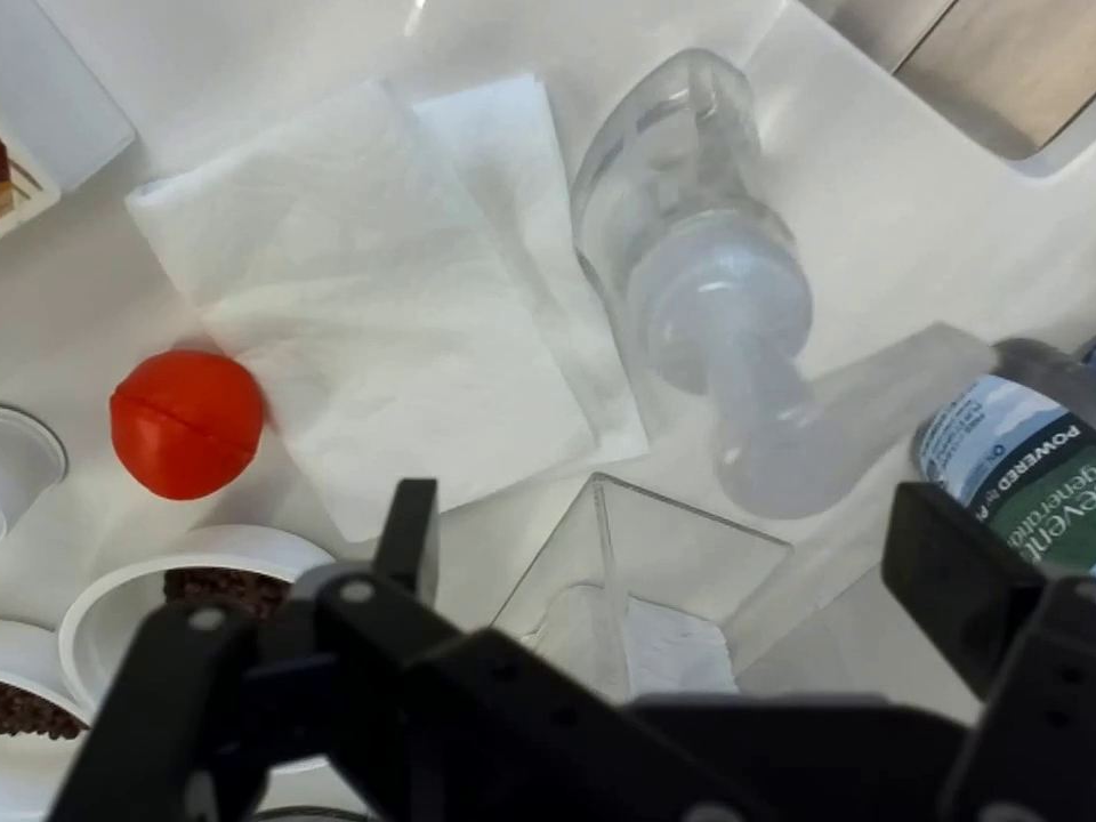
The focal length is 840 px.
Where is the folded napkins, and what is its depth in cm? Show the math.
Position in the image: (383, 296)
Endpoints: (229, 353), (568, 247)
Apparent size = sqrt((568 - 229)^2 + (353 - 247)^2) = 355 px
True size ≈ 14.3 cm
Depth = focal length * true size / apparent size = 840 * 14.3 / 355 = 33.8 cm
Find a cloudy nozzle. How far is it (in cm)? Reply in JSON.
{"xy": [782, 446], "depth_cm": 17.3}
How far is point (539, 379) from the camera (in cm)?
33.9
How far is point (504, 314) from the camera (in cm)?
32.4
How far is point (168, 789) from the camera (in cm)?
8.1
